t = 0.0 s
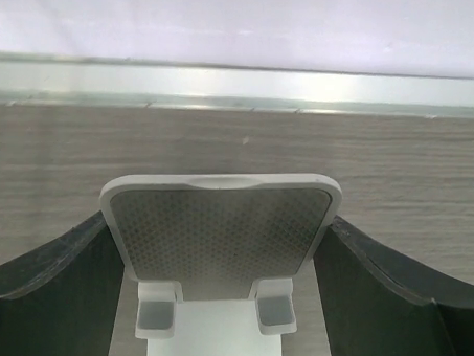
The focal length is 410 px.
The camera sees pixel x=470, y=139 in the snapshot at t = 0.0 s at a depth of 26.0 cm.
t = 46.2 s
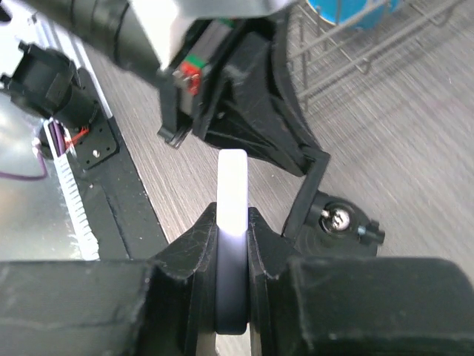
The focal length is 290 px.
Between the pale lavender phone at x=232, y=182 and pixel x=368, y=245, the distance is 14.1 cm.
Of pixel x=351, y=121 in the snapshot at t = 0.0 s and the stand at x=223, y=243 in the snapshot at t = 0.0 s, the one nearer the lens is the stand at x=223, y=243 in the snapshot at t = 0.0 s.
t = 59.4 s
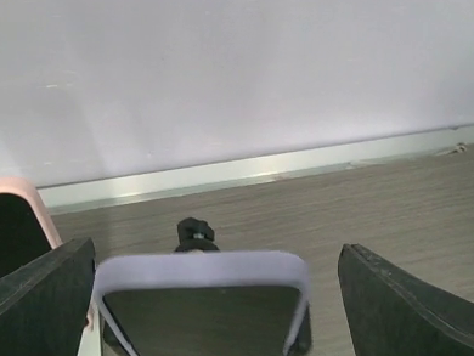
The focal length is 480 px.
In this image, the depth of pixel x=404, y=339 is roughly 9.7 cm.
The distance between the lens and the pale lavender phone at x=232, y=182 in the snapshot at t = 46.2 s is 11.3 cm.
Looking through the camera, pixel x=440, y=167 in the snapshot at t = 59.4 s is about 48.0 cm away.
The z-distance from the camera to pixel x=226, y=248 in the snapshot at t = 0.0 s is 13.3 cm.
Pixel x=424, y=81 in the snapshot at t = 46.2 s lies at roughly 38.4 cm from the camera.
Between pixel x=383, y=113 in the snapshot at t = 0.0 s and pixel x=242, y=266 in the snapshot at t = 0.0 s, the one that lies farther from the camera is pixel x=383, y=113 in the snapshot at t = 0.0 s.
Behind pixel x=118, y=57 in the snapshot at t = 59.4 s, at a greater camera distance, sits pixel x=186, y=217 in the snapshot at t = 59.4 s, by 9.8 cm.
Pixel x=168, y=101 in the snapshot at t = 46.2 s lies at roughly 14.7 cm from the camera.
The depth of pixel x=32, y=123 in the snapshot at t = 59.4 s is 39.3 cm.
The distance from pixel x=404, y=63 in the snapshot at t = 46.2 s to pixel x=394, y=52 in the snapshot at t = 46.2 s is 2.2 cm.
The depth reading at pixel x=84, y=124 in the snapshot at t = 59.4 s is 40.8 cm.
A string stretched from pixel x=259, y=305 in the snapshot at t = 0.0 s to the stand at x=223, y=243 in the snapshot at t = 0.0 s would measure 5.7 cm.
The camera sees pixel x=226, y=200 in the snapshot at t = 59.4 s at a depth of 44.9 cm.
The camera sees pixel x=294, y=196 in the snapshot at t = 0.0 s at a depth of 11.0 cm.
